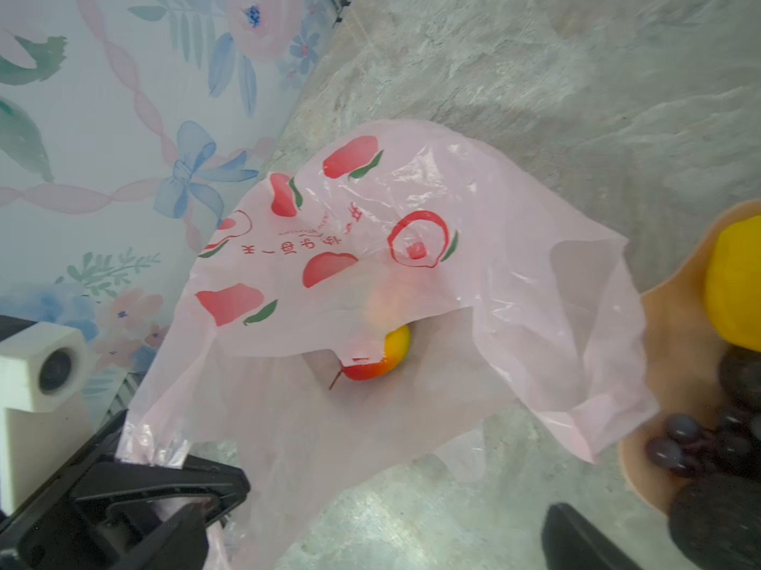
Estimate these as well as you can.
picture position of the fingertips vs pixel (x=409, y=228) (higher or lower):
lower
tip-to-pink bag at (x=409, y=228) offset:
right: 2 centimeters, up: 1 centimeter, forward: 26 centimeters
